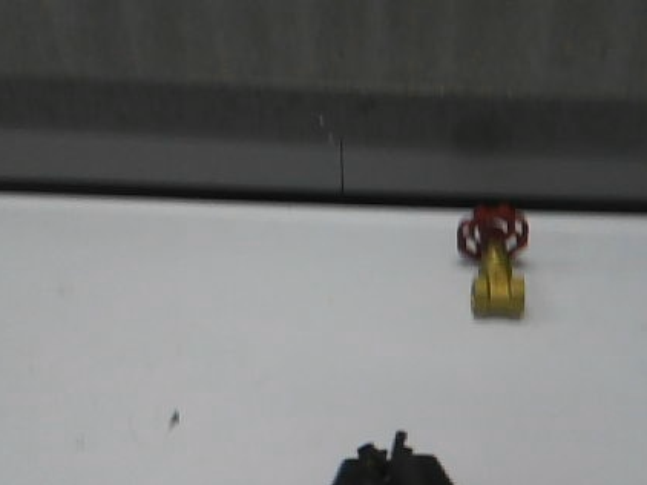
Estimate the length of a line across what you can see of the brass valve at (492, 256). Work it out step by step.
Physical span ≈ 7.7 cm
Edge pixels: (492, 207), (492, 315)
Span in pixels = 315 - 207 = 108 px
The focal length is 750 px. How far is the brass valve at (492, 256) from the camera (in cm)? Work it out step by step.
Depth = focal length · physical span / span in pixels = 750 · 7.7 / 108 = 53.5 cm
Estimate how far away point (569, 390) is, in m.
0.46
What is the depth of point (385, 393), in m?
0.46
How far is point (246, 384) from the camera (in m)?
0.46
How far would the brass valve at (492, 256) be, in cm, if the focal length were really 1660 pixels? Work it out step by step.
Depth = focal length · physical span / span in pixels = 1660 · 7.7 / 108 = 118.4 cm
